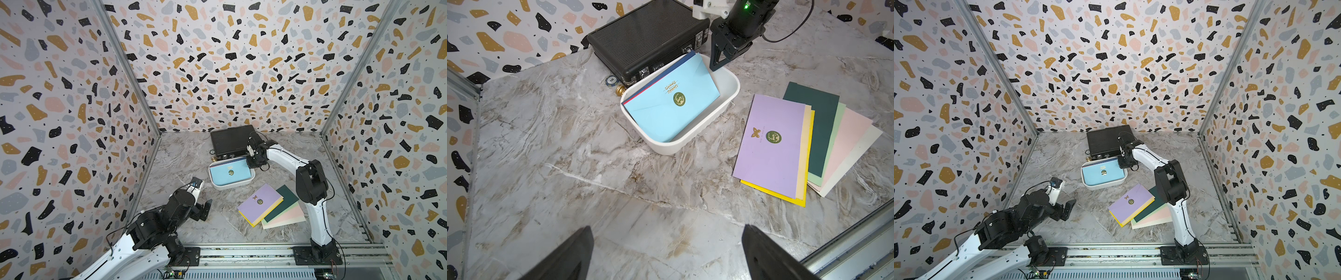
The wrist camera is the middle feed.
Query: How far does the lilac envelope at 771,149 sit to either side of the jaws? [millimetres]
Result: Right: 223 millimetres.
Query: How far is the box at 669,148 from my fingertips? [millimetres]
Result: 214 millimetres.
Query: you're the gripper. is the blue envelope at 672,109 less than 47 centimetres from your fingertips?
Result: Yes.
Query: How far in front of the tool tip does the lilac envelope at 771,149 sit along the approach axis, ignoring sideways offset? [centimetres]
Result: 23.3 centimetres.
